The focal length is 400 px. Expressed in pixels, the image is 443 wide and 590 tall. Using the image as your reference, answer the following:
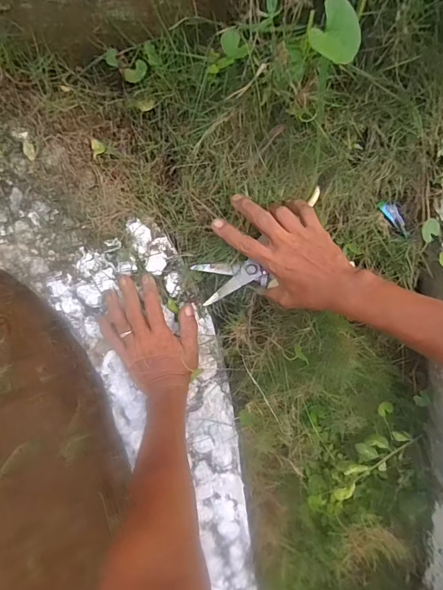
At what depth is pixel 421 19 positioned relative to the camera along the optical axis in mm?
394

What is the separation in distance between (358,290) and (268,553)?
0.502 meters

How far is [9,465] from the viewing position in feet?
2.276

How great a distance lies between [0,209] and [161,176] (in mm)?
191

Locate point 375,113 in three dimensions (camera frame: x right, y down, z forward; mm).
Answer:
(174, -206, 447)

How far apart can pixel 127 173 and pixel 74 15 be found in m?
0.159

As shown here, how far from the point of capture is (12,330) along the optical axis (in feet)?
2.081

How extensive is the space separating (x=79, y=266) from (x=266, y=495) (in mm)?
464

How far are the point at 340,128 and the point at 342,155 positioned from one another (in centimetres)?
3.1

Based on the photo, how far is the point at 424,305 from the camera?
351 millimetres

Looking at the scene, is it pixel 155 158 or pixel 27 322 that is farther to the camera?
pixel 27 322

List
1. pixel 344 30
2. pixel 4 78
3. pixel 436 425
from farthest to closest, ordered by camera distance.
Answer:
pixel 436 425 → pixel 4 78 → pixel 344 30

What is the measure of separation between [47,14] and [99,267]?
26.4 centimetres

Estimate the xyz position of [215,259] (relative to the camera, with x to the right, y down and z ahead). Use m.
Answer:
(-0.007, -0.042, 0.462)

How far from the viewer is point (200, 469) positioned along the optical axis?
1.831 feet

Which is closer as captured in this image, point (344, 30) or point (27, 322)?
point (344, 30)

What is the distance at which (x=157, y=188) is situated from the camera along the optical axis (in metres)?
0.469

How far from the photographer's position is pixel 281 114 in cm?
42.8

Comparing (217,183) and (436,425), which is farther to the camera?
(436,425)

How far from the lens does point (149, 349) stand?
1.565ft

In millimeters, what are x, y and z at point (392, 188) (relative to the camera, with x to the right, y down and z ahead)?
(213, -134, 494)

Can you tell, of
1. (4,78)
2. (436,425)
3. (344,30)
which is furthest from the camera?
(436,425)

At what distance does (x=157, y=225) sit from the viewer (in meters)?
0.482
